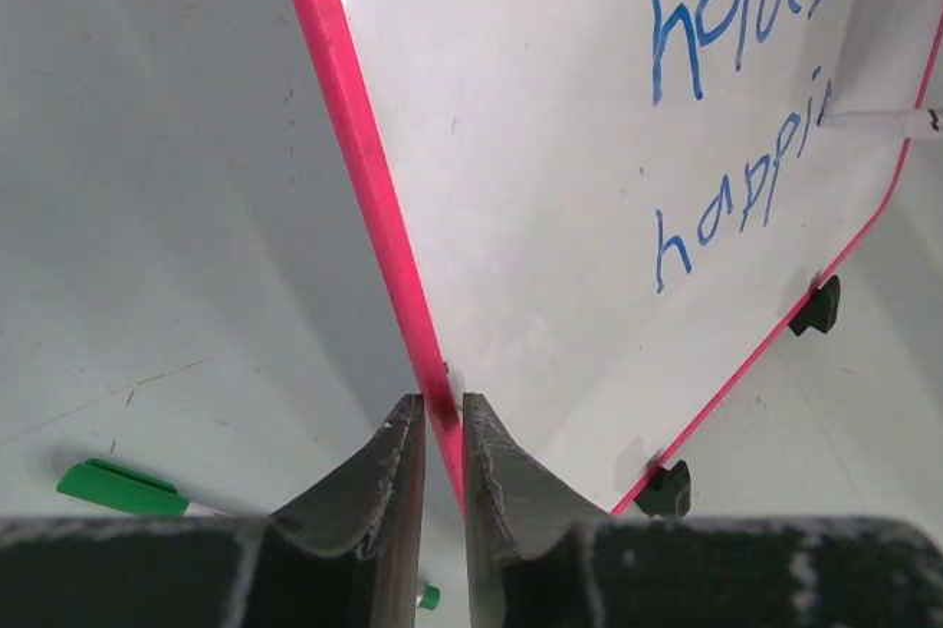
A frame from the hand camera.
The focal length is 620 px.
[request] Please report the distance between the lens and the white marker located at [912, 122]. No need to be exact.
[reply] roughly 24 cm
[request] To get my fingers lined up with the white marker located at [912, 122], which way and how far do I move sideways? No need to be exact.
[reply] right by 19 cm
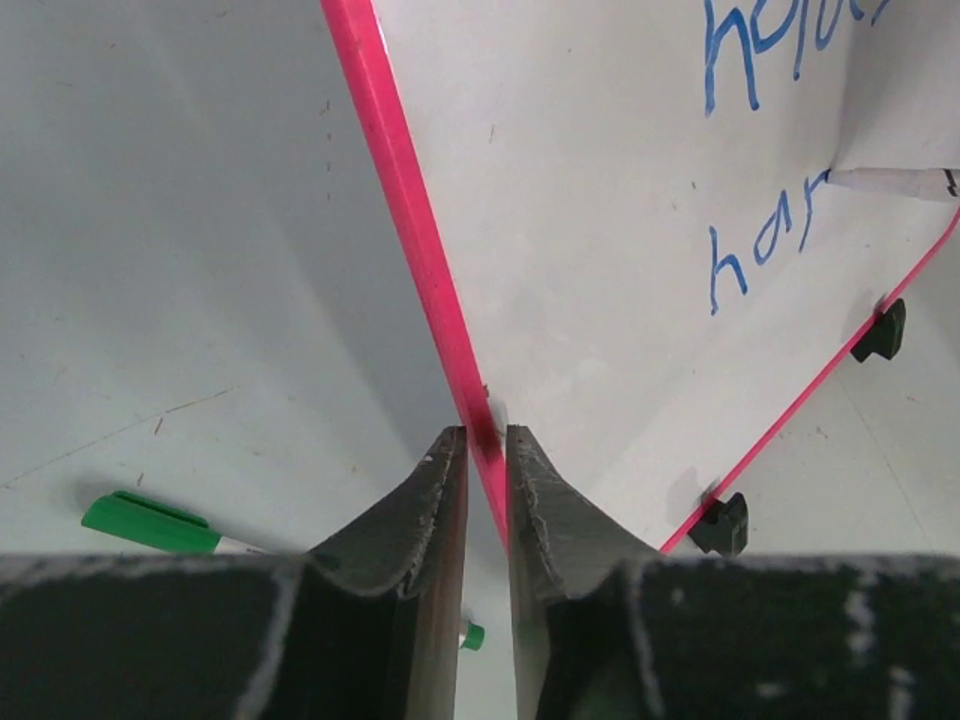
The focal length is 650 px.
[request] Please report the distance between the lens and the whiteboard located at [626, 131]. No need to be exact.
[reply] roughly 14 cm
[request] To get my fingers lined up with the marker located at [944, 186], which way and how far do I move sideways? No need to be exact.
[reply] right by 14 cm
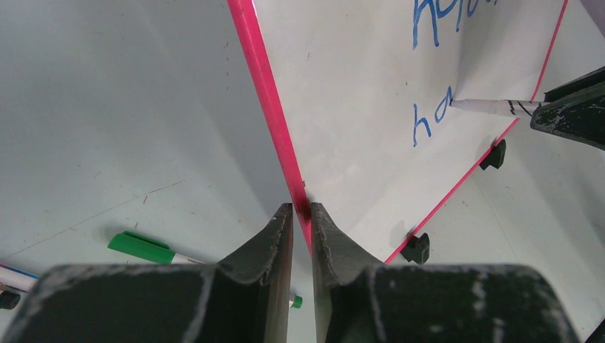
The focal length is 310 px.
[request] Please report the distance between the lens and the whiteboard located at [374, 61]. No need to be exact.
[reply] roughly 14 cm
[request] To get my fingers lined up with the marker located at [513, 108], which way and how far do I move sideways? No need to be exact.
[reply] right by 13 cm
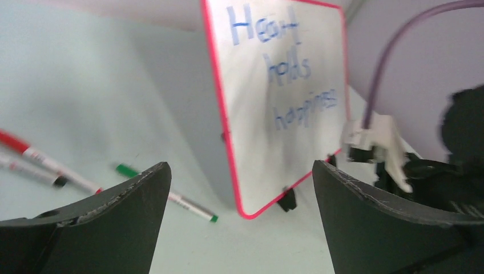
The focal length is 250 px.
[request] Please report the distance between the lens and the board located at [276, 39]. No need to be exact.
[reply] roughly 33 cm
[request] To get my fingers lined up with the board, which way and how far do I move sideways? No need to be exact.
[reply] right by 5 cm
